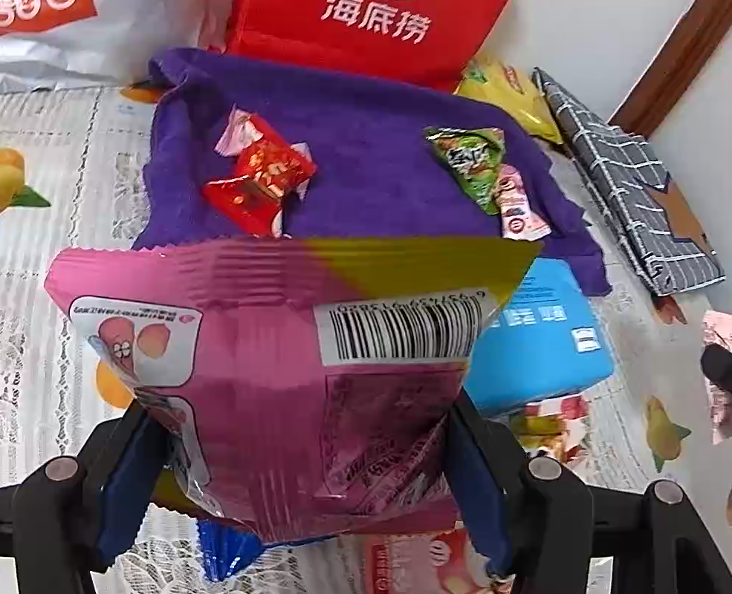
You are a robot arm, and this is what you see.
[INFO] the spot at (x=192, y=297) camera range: 8.1 centimetres
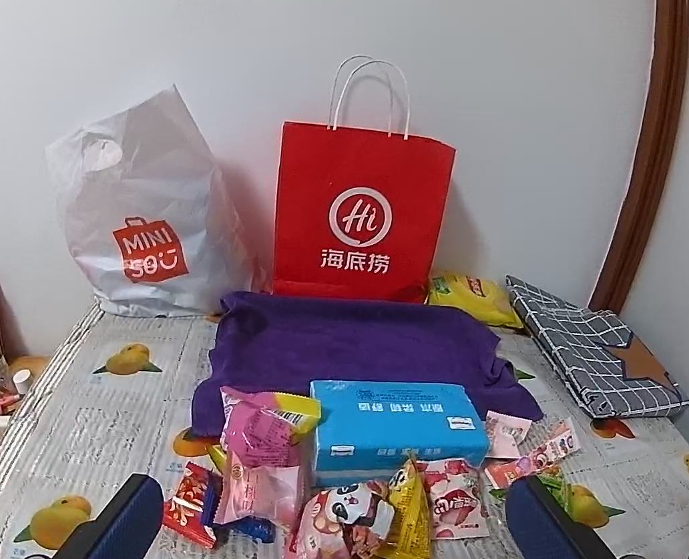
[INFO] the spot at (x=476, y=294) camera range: 66.5 centimetres
